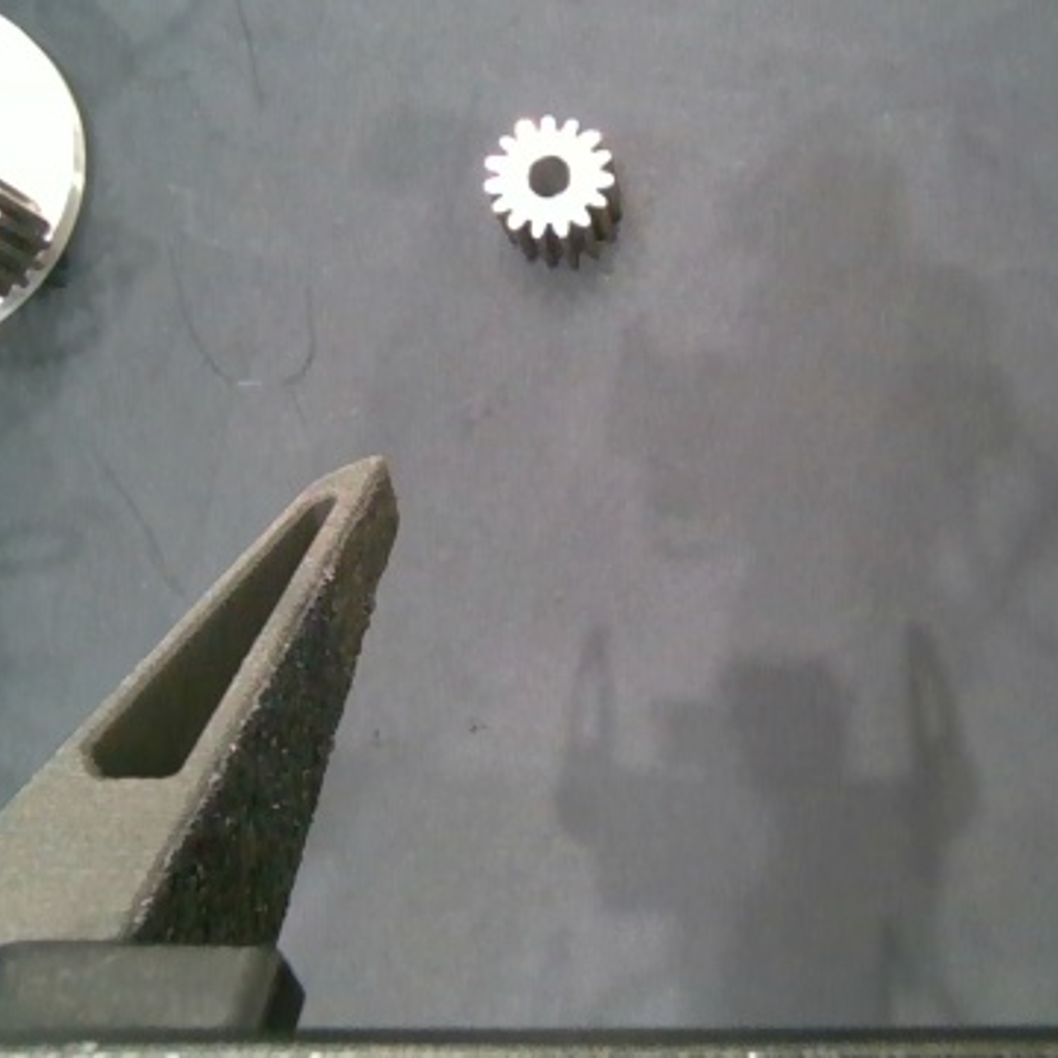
What's the distance to the small gear near <553, 186> from the camera position? about 31.7 cm
Am I right that the small gear near <553, 186> is wider than 3 cm? yes
